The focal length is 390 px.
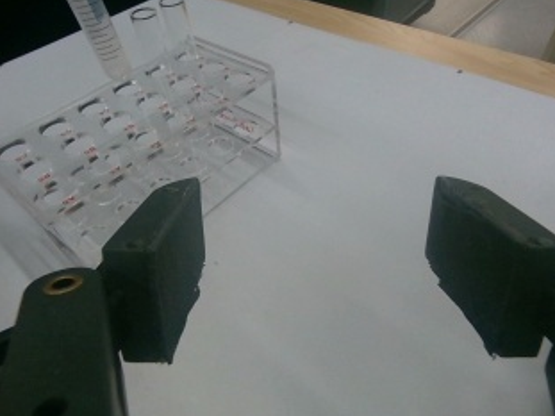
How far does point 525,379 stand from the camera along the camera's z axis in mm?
176

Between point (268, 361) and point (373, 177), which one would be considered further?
point (373, 177)

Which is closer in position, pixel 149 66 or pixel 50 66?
pixel 149 66

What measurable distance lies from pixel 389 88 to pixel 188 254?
0.990 ft

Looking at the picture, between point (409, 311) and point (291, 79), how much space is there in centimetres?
24.1

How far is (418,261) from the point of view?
22.3cm

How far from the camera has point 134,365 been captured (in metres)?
0.196

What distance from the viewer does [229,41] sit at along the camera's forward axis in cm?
41.8

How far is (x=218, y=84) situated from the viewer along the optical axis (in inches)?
9.24

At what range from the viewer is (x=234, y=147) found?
0.946ft

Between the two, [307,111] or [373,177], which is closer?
[373,177]

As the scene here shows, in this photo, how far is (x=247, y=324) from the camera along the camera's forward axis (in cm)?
20.6

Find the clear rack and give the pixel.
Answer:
(132,129)

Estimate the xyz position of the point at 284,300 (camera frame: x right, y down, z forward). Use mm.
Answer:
(4, 51, 213)

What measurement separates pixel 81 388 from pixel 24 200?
0.162 metres

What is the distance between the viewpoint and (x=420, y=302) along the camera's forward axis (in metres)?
0.206

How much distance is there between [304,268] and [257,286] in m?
0.029

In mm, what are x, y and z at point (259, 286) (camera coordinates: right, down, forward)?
(-10, 45, 220)
